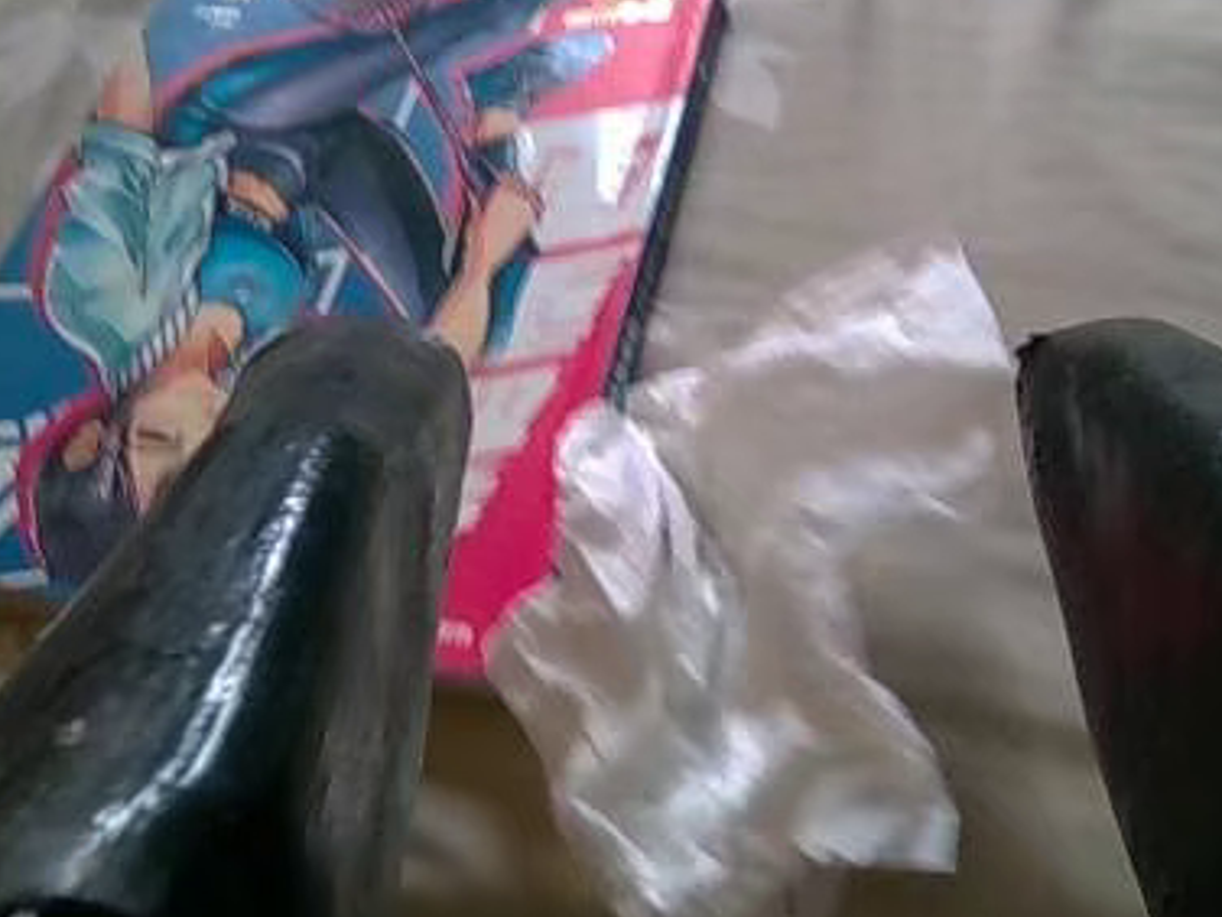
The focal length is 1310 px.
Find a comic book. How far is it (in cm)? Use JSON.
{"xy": [355, 121], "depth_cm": 35.0}
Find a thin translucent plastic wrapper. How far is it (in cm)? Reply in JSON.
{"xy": [732, 759], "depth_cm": 27.1}
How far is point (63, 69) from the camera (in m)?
0.365
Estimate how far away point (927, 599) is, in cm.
28.9
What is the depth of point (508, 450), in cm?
29.6
